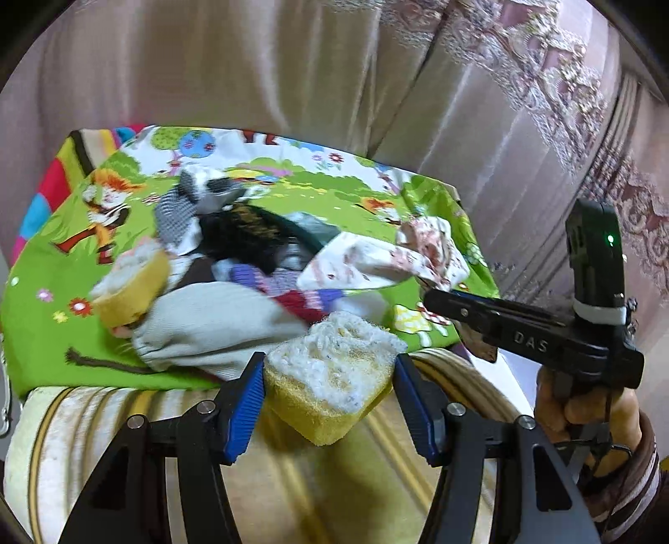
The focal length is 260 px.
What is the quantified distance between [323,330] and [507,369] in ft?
1.932

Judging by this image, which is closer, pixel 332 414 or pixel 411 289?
pixel 332 414

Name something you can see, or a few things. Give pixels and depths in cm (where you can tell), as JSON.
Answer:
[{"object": "striped cushion", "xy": [83, 422]}, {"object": "checked fabric", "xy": [175, 217], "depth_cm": 23.5}, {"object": "yellow sponge", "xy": [129, 288], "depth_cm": 13.0}, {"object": "bright green cartoon-print cloth", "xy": [50, 334]}]

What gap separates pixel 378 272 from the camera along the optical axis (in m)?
0.160

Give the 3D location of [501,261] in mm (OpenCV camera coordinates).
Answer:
(868, -138, 1090)

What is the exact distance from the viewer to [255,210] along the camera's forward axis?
0.266 m

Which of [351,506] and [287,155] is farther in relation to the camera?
[287,155]

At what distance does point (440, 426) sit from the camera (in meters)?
0.067

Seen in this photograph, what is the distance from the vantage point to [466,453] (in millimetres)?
52

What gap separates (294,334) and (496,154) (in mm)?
911

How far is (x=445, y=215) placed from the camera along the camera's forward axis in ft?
1.910

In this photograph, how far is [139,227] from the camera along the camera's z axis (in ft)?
0.974

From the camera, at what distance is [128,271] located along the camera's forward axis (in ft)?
0.452

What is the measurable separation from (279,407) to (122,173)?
1.829ft

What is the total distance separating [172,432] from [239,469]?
0.064 m

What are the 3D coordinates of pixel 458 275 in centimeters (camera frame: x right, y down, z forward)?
(11.7, -1.3, 21.3)

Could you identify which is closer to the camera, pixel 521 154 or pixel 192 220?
pixel 192 220

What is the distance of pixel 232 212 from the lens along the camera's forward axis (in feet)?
0.800
